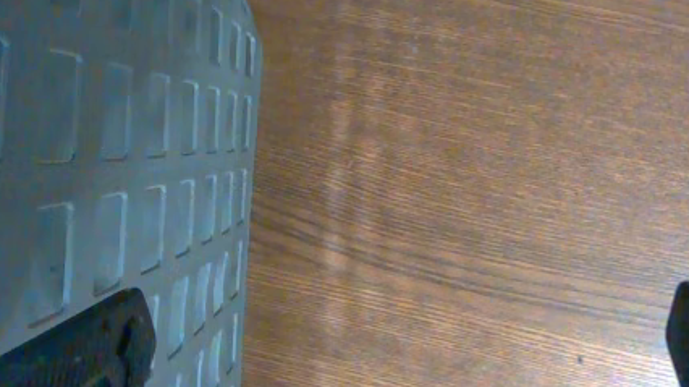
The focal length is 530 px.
gripper has to go right for the grey perforated bin @ [80, 55]?
Answer: No.
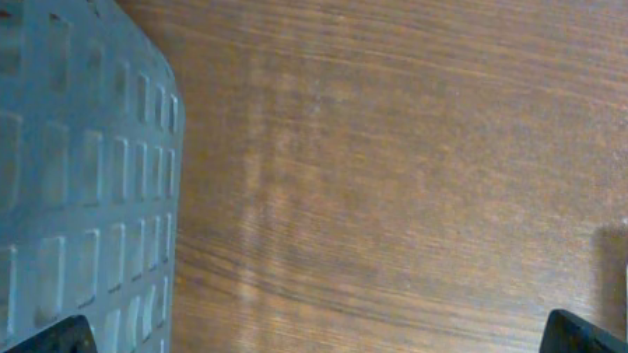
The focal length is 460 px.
gripper has to go right for the grey perforated bin @ [30, 108]?
Answer: No.
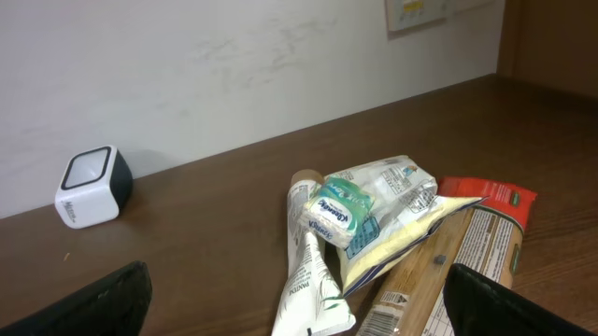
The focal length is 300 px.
gripper has to go right for the packet @ [334, 211]?
Answer: Yes.
